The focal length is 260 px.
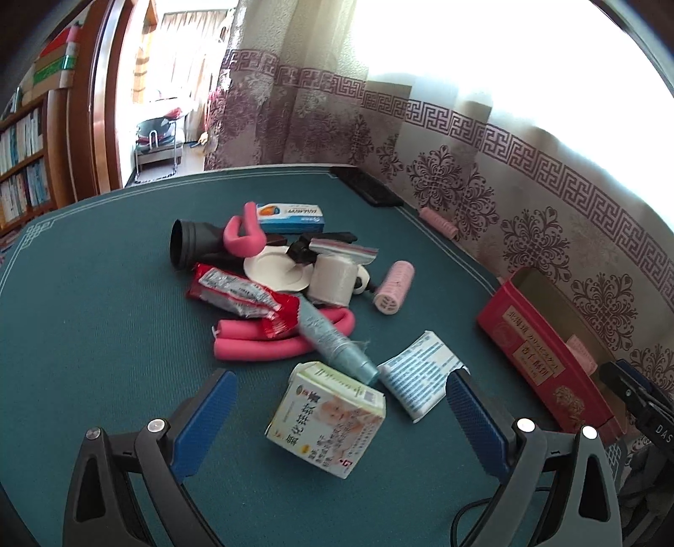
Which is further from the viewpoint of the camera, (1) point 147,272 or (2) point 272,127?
(2) point 272,127

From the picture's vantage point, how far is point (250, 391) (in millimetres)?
171

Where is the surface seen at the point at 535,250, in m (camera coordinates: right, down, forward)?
(0.300, -0.070, 0.313)

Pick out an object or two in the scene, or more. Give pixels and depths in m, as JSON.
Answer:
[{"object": "white tissue pack", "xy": [416, 374], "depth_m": 0.189}, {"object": "red box", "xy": [543, 349], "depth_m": 0.198}, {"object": "white roll", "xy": [332, 280], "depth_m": 0.220}, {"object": "red wrapper", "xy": [240, 292], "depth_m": 0.185}, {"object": "black tube", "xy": [192, 246], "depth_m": 0.206}, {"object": "pink roller", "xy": [393, 287], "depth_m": 0.251}]

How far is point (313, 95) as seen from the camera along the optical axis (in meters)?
0.406

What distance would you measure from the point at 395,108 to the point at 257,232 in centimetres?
45.0

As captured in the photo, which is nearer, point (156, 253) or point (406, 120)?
point (156, 253)

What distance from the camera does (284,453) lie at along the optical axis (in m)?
0.146

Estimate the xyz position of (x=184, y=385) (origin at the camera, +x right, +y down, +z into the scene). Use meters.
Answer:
(-0.116, 0.067, 0.159)

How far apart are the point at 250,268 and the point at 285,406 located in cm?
14.0

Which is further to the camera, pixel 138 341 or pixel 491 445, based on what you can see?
pixel 138 341

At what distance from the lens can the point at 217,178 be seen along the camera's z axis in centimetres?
38.9

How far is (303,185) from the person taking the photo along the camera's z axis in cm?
42.8

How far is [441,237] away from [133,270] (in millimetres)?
448

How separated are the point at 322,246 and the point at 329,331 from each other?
0.247ft

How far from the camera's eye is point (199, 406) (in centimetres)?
7.6

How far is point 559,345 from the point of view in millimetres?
183

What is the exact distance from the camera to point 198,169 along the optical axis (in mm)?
2445
